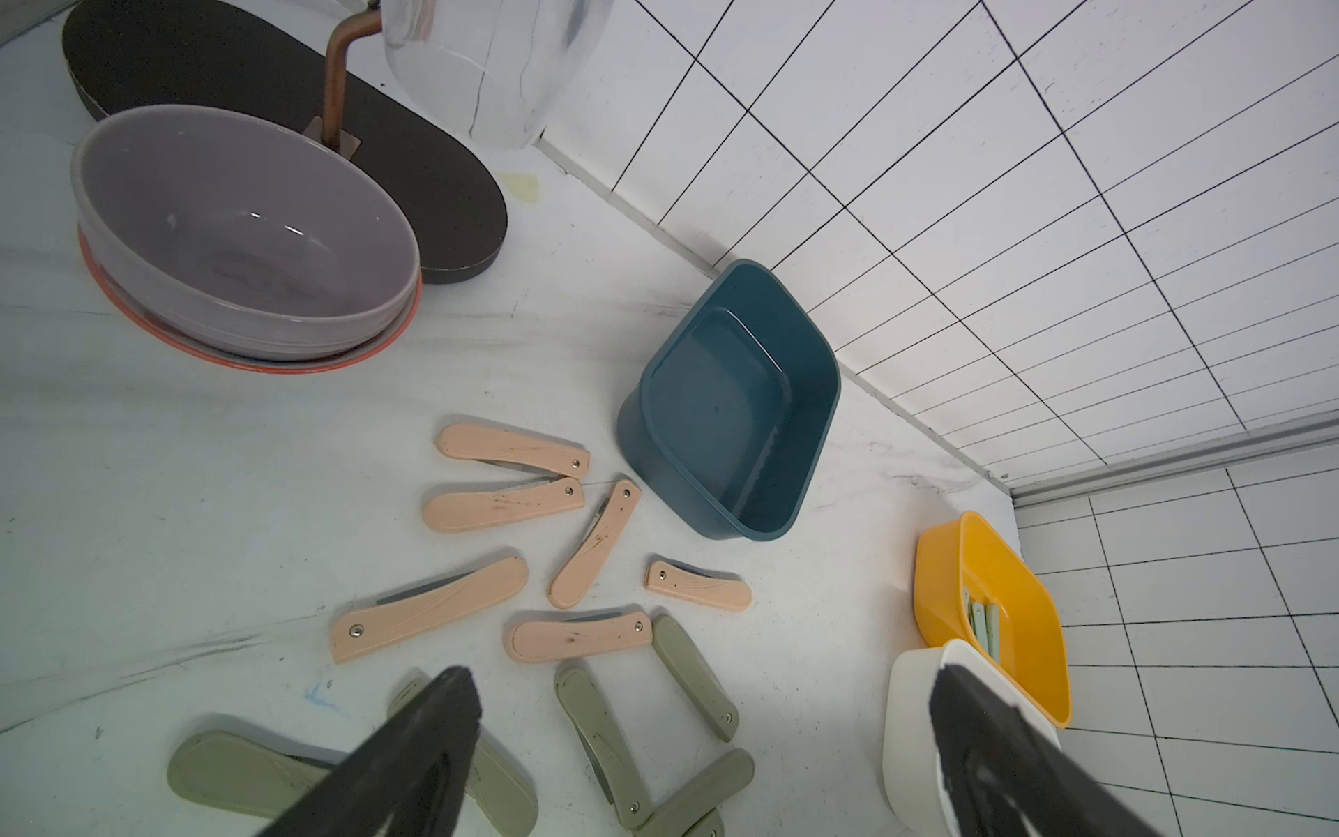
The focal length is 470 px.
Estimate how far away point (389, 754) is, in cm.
7.0
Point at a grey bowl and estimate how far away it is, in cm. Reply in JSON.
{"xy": [239, 228], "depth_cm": 23.4}
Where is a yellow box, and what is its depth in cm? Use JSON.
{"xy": [1034, 660], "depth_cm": 60.4}
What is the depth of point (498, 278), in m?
0.359
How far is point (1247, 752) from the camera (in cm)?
56.5
